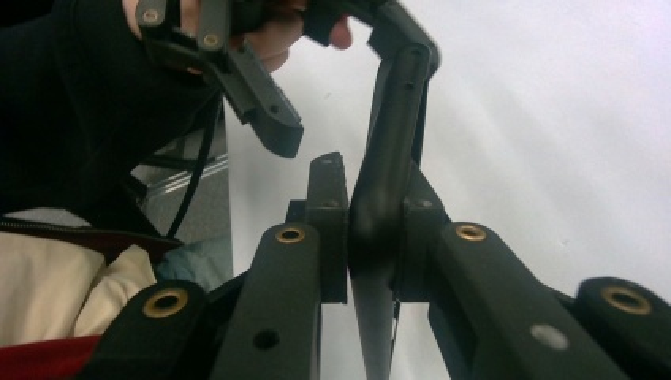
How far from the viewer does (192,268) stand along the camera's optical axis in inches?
14.05

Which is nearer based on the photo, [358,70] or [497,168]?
[497,168]

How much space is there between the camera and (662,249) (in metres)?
0.209

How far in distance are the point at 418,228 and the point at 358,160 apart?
25.8 cm

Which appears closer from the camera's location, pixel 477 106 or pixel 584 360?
pixel 584 360

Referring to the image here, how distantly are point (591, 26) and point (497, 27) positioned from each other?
0.277 feet

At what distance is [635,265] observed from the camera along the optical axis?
0.208 m

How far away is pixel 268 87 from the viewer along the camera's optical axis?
0.403ft

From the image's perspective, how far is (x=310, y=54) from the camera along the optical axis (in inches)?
18.11

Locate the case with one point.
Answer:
[388,198]

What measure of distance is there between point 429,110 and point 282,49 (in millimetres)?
185

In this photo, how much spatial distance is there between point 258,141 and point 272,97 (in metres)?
0.278

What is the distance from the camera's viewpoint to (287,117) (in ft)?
0.394

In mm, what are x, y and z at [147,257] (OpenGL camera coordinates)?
(-207, -74, -381)

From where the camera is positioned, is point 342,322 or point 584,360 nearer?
point 584,360

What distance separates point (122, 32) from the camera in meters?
0.213

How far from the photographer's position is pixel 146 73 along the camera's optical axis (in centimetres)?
22.4

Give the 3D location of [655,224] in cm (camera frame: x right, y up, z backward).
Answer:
(20.5, -2.1, -21.7)
